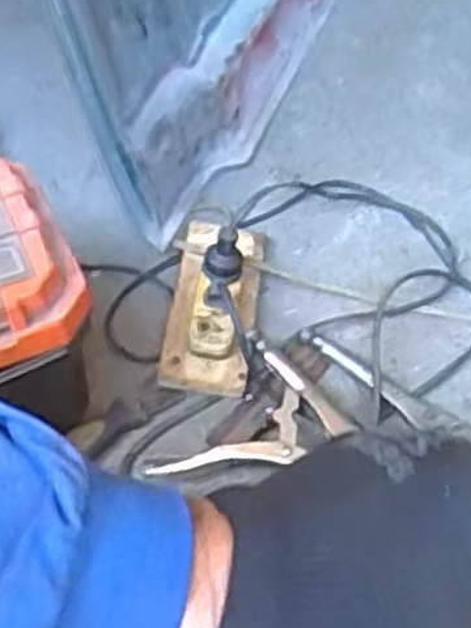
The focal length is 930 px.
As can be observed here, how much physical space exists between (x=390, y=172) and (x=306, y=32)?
0.894ft

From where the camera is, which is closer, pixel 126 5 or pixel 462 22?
pixel 126 5

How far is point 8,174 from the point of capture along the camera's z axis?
0.765 meters

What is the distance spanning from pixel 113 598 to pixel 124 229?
2.482 feet

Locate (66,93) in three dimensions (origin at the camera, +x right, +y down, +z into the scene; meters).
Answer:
(-0.203, -0.266, 1.129)

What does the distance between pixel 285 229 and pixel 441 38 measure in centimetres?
41.5

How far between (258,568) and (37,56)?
38.77 inches

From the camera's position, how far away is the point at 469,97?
1.151 metres

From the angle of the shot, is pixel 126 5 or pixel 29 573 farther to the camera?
pixel 126 5

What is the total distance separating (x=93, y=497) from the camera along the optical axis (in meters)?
0.278

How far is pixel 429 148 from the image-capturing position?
1.089 meters

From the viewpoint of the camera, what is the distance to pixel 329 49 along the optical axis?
121.0 cm

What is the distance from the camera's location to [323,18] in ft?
4.093

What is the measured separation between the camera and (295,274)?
95.8cm

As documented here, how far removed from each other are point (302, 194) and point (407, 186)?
125 millimetres

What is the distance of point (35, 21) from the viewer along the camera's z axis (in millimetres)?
1199

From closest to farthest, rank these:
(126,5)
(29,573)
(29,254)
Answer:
(29,573) < (29,254) < (126,5)

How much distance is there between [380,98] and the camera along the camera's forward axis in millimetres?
1152

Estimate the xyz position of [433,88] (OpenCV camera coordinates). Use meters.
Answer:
(0.254, -0.290, 1.168)

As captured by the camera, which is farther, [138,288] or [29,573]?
[138,288]

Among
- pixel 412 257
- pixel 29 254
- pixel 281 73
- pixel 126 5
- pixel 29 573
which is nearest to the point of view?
pixel 29 573

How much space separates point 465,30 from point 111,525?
1.116 metres

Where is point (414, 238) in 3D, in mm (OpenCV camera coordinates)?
(197, -83, 1009)
